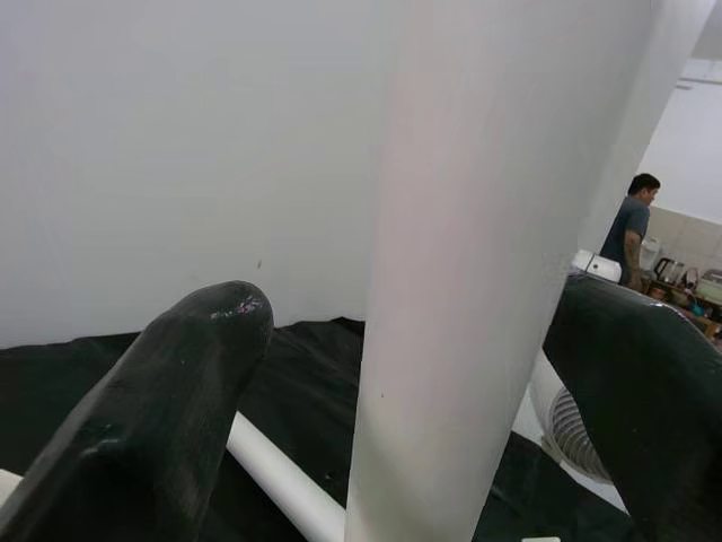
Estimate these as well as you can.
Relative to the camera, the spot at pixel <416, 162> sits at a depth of 6.8 centimeters.
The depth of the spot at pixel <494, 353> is 7.3 centimeters.
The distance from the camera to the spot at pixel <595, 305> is 8.0 centimeters.
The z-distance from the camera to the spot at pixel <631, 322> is 7.2 centimeters.
